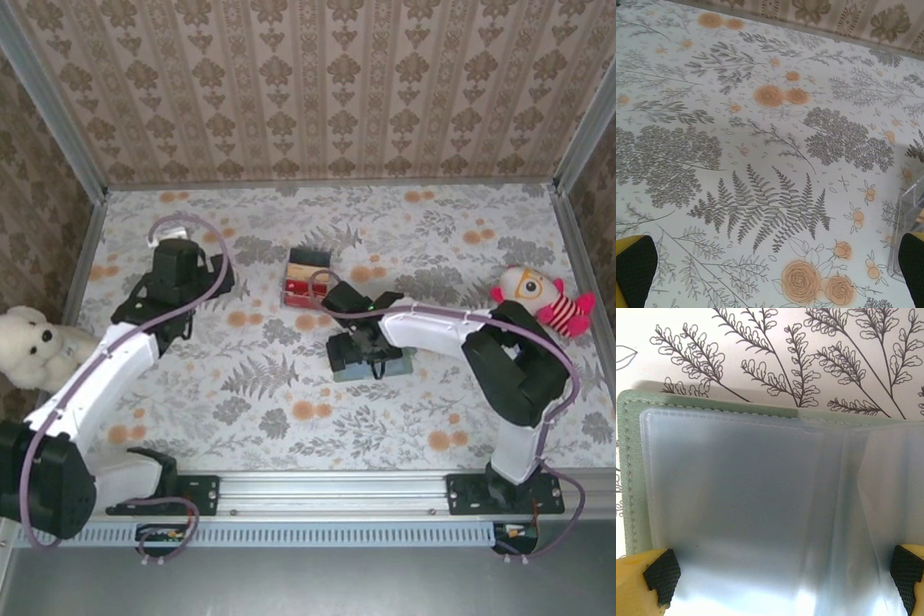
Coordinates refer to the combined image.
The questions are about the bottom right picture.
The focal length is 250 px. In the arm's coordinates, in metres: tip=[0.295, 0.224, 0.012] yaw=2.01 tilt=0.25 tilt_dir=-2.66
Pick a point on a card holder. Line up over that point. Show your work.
Card holder: pixel (629, 501)
Spot straight below the gripper: (785, 557)
Gap right in the picture ≈ -0.057 m
Gap up in the picture ≈ 0.022 m
Picture right, in the arm's axes = (cos(yaw), sin(yaw)) = (cos(2.01), sin(2.01)) = (-0.425, 0.905)
Picture up, in the arm's axes = (-sin(yaw), cos(yaw)) = (-0.905, -0.425)
Move = gap right × picture right + gap up × picture up = -0.057 × (-0.425, 0.905) + 0.022 × (-0.905, -0.425) = (0.004, -0.061) m
New position = tip + move = (0.295, 0.224) + (0.004, -0.061) = (0.299, 0.163) m
Length of the move = √(0.004² + (-0.061)²) = 0.061 m
Lined up before moving (within 0.02 m)? 0.061 ≥ 0.02, so no
